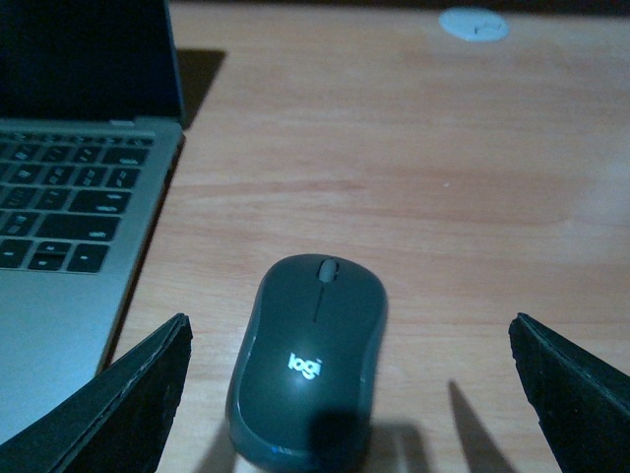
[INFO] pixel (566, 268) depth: 8.6 inches
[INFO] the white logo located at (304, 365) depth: 5.6 inches
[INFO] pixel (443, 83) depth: 12.6 inches
